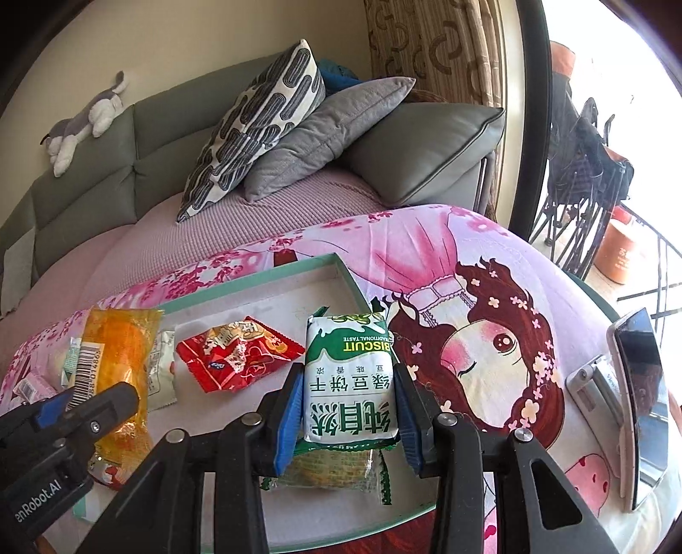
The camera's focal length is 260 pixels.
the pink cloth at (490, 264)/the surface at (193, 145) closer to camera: pink cloth at (490, 264)
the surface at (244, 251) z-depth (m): 0.333
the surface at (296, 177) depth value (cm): 46.4
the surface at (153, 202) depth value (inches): 28.2
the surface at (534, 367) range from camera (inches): 6.5
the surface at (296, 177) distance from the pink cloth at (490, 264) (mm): 382
